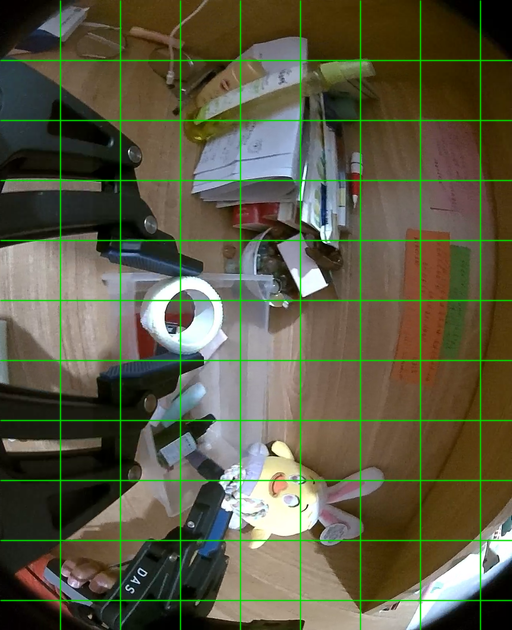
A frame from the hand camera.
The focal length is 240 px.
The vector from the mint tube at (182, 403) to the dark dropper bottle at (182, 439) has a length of 4.5 cm.
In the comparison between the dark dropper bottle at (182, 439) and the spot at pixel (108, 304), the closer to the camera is the spot at pixel (108, 304).
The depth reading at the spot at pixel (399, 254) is 27.2 cm.
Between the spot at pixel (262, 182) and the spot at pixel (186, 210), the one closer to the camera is the spot at pixel (262, 182).
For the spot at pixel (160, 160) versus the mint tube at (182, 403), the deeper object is the mint tube at (182, 403).
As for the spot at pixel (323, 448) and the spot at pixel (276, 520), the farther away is the spot at pixel (323, 448).
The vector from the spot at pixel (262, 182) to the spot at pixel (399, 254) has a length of 20.0 cm.
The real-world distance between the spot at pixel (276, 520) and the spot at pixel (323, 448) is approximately 16.0 cm.
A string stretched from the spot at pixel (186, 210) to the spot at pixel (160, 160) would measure 6.9 cm.
